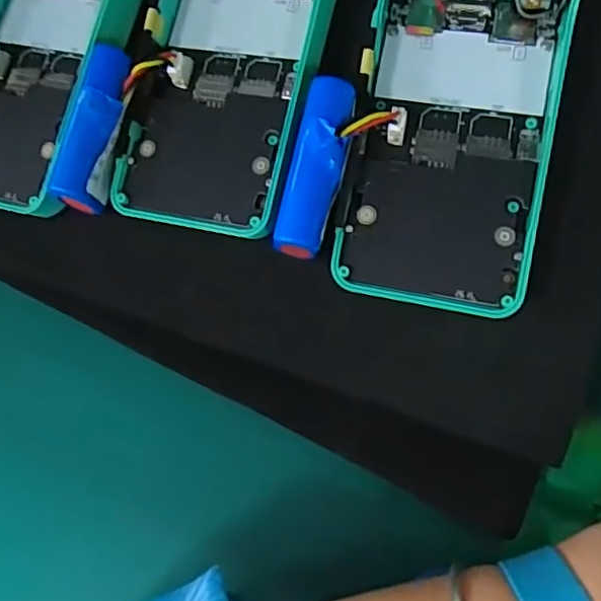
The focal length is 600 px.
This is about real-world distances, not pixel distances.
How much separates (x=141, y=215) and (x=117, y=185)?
0.053ft

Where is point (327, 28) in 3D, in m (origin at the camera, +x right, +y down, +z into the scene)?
(0.012, -0.120, 0.256)

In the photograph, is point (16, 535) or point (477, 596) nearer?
point (477, 596)

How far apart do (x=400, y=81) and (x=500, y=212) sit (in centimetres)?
6.8

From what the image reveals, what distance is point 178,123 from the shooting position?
25.7 centimetres

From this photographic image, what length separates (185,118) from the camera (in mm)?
257

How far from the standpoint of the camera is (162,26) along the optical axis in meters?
0.260

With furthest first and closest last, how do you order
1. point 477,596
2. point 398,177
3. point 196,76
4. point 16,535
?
point 16,535 → point 196,76 → point 398,177 → point 477,596

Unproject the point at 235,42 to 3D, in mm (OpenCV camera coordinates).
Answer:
(-29, -116, 260)

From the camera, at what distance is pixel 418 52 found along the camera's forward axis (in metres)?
0.243

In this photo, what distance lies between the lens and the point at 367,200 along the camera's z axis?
23.7cm

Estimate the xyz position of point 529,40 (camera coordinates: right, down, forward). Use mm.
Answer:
(92, -105, 235)

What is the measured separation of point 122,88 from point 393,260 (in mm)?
135

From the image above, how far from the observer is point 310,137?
0.224 meters

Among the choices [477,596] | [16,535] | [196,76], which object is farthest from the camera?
[16,535]

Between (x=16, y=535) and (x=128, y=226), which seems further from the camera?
(x=16, y=535)

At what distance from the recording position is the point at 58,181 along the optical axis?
0.798 feet

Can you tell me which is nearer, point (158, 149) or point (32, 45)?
point (158, 149)

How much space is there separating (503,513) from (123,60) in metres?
0.248

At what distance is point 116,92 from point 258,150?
6.6cm

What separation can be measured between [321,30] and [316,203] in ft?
0.269

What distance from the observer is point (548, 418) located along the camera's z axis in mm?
242

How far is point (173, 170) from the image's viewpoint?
0.837 ft
